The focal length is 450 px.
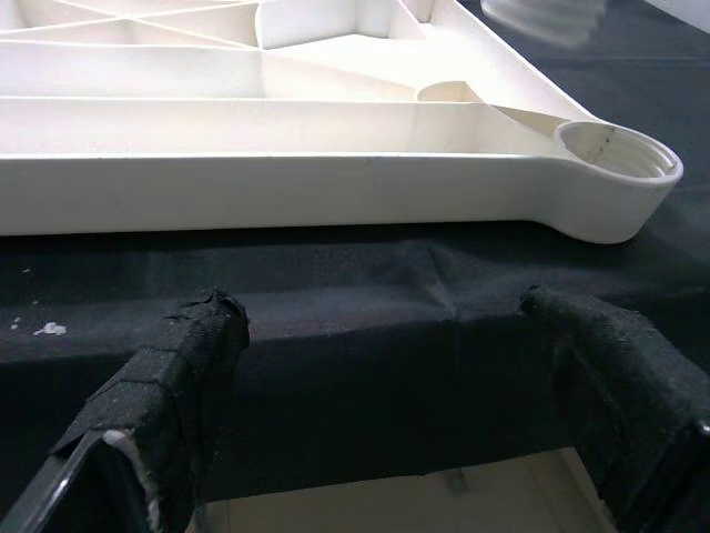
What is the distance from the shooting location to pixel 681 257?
0.19 m

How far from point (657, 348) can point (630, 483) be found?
0.02 metres

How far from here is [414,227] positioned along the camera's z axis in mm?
192

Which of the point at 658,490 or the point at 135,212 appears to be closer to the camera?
the point at 658,490

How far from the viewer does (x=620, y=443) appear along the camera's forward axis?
0.07 m

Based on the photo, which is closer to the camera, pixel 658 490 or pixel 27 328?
pixel 658 490

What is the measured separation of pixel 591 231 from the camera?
0.19 m

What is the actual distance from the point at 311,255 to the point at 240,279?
2.8 cm

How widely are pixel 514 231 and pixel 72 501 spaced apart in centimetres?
17.7

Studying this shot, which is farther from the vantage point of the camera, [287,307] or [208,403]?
[287,307]

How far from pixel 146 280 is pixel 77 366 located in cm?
3.5

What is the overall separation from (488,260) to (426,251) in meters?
0.03

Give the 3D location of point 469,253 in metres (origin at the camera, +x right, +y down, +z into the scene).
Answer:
(0.045, -0.005, 0.181)

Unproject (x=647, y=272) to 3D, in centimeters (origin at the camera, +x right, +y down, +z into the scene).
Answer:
(11.7, 0.3, 18.0)

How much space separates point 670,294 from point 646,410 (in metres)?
0.14

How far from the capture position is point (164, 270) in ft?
0.53

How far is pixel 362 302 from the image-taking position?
16.0 cm

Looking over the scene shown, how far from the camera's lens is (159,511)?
63 mm

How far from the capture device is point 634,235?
0.630ft

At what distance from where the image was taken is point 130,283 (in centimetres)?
15.7

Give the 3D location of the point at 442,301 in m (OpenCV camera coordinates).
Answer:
(0.031, 0.013, 0.162)
